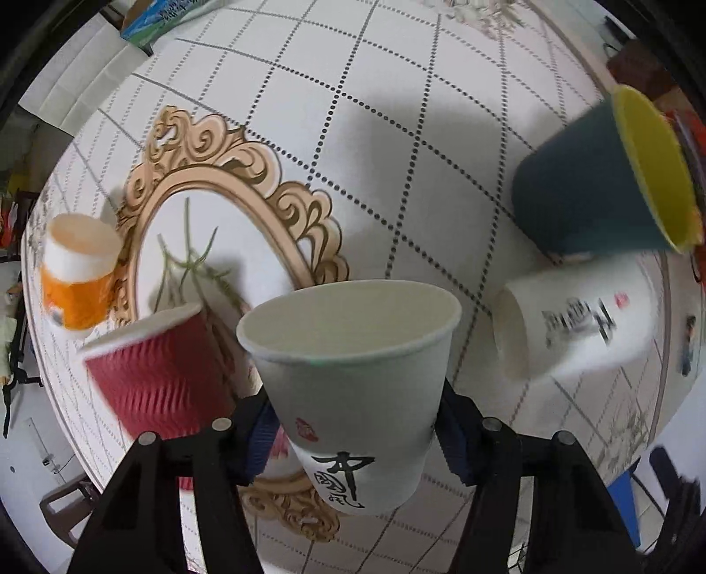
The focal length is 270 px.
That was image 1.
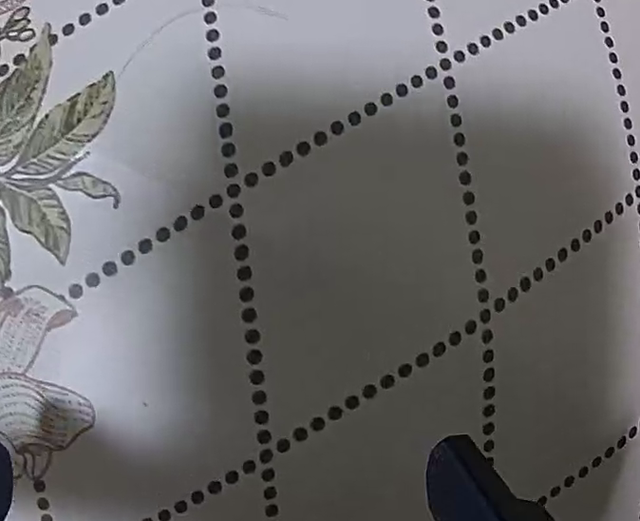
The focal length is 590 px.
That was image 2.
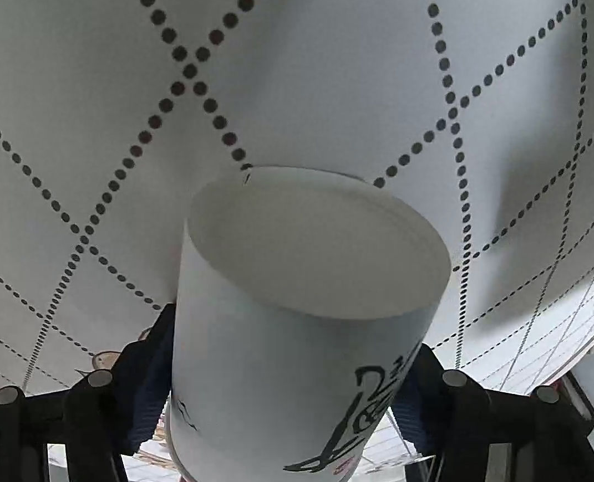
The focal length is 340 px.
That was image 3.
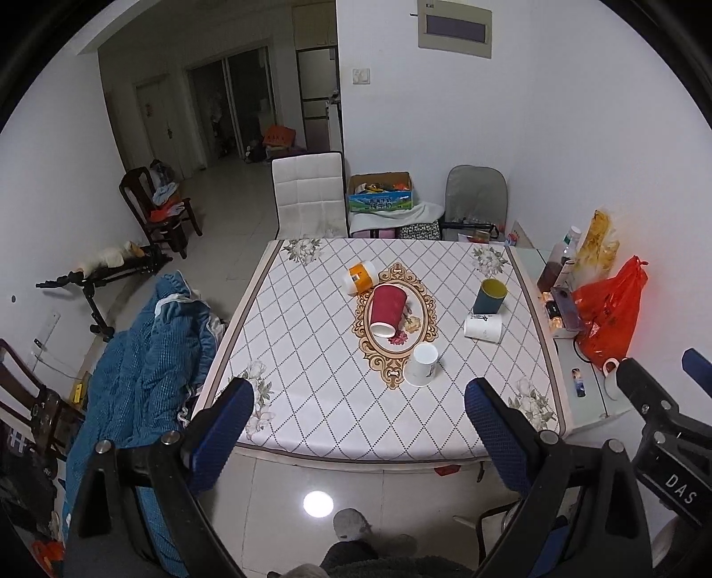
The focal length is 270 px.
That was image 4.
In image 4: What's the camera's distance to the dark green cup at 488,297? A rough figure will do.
24 inches
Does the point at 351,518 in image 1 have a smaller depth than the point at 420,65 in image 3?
No
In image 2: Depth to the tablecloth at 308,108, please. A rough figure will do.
6 inches
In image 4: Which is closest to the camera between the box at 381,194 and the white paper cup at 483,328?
The white paper cup
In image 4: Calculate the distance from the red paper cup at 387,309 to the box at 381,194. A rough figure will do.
37 inches
